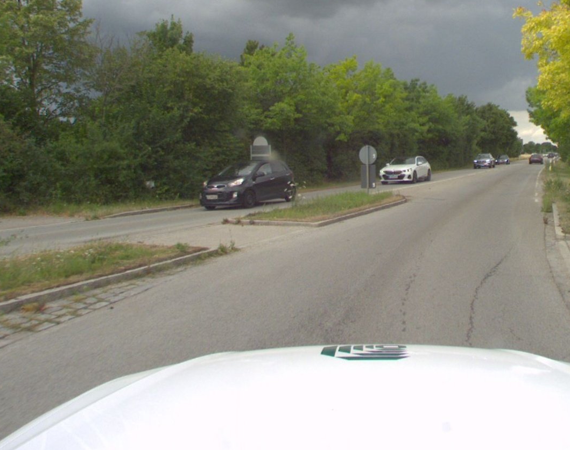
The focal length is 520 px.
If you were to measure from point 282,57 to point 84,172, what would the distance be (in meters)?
11.4

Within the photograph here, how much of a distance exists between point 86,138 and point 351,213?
33.2ft

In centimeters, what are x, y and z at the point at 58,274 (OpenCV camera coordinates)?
(-245, 50, 633)

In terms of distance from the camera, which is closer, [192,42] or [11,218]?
[11,218]

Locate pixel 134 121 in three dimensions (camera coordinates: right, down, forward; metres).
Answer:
(-4.77, -3.35, 17.39)

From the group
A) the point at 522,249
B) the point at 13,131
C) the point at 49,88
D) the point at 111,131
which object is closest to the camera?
the point at 522,249

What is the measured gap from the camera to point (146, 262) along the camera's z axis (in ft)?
23.5

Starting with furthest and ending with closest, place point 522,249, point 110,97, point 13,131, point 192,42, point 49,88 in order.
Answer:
point 192,42 > point 49,88 > point 110,97 > point 13,131 > point 522,249

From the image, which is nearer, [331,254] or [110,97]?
[331,254]

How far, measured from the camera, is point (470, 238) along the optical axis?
851cm

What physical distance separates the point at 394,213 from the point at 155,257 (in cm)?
688

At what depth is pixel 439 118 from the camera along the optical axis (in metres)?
49.1

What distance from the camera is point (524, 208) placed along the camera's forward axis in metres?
13.0

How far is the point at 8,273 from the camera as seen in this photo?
21.0ft

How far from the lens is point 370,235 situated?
30.2ft

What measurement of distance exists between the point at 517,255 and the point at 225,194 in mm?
10286

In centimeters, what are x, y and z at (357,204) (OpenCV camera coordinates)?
(201, -57, 1411)

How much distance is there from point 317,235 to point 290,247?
1.17m

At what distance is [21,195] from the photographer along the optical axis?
15769mm

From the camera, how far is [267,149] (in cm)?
2387

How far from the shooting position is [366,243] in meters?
8.37

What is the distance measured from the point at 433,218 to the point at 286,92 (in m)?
17.2

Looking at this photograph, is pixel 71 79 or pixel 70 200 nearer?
pixel 70 200
